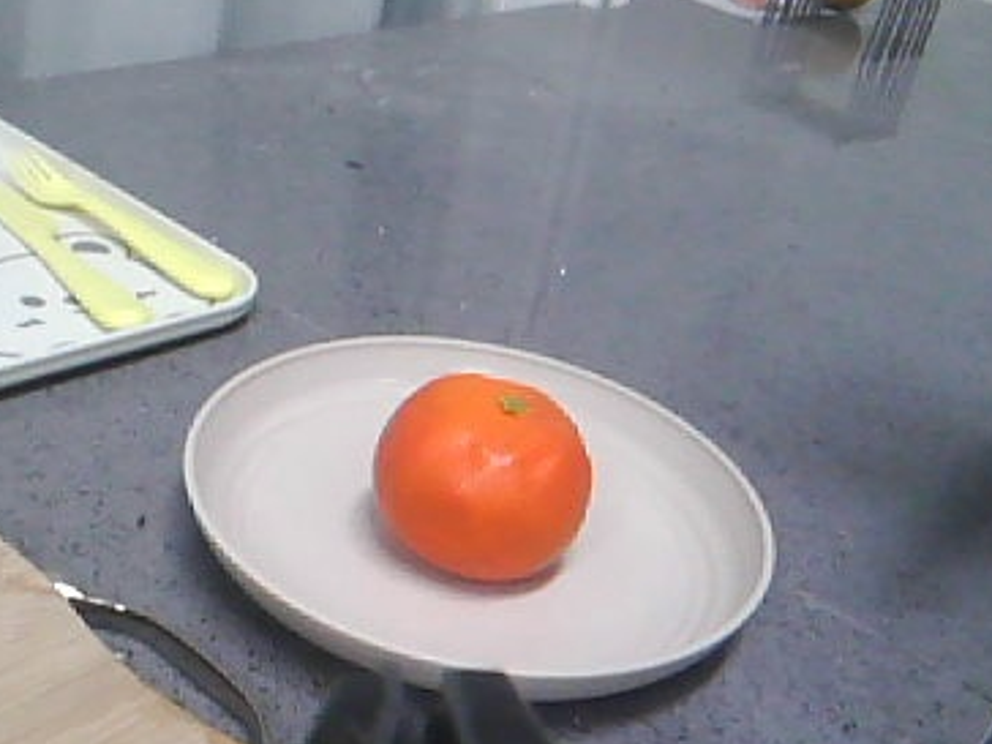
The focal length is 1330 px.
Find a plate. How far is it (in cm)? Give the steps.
Location: (669, 565)
Opposite edges: (186, 482), (773, 552)
Size in the image = √((773 − 186)² + (552 − 482)²) = 591 px
Physical size ≈ 19.4 cm
Distance = focal length × physical size ÷ size in the image = 1330 × 19.4 ÷ 591 = 43.7 cm
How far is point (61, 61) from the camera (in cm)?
86.2
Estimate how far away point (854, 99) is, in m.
1.086
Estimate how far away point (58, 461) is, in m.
0.469
